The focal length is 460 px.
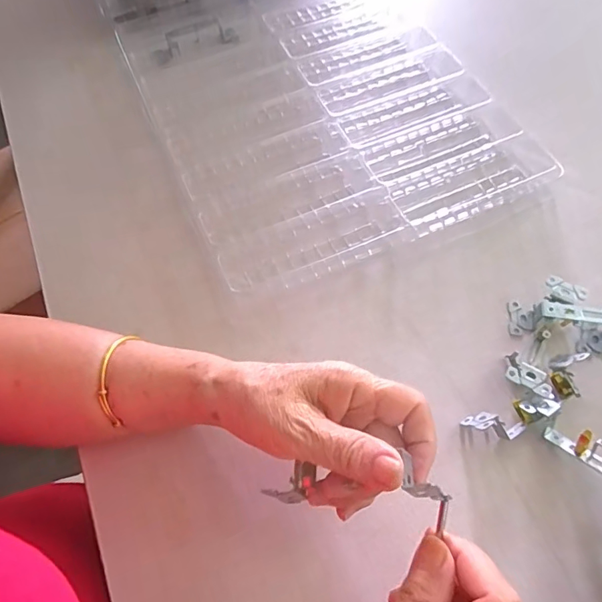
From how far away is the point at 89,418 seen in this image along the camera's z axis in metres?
0.31

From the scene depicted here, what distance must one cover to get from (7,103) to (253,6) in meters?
0.33

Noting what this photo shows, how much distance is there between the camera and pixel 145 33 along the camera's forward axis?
23.54 inches

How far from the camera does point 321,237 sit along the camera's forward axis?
0.44 meters

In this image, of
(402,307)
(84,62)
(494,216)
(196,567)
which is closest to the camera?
(196,567)

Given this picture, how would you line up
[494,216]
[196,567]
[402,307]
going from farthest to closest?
1. [494,216]
2. [402,307]
3. [196,567]

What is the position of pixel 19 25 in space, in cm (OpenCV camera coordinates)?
(-35.7, -35.0, 58.7)

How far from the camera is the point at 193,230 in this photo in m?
0.45

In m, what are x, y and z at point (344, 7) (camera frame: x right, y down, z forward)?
(0.060, -0.402, 0.630)

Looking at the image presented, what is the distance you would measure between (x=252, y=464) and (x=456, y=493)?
14.7 centimetres

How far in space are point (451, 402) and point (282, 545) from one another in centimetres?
16.3

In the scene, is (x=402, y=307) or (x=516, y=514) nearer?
(x=516, y=514)

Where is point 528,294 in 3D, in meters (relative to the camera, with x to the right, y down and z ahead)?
(0.199, -0.006, 0.398)

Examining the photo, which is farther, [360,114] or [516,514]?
[360,114]

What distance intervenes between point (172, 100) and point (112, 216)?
175 millimetres

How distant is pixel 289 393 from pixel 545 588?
21.3 cm

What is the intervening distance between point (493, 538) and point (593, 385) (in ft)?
0.47

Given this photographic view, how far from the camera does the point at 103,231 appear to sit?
0.46 meters

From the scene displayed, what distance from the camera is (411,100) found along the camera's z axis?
51.4 centimetres

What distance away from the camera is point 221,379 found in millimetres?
291

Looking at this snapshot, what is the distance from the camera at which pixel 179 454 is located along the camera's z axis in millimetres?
337

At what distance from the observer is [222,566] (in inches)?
12.21

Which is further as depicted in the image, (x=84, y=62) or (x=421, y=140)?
(x=84, y=62)
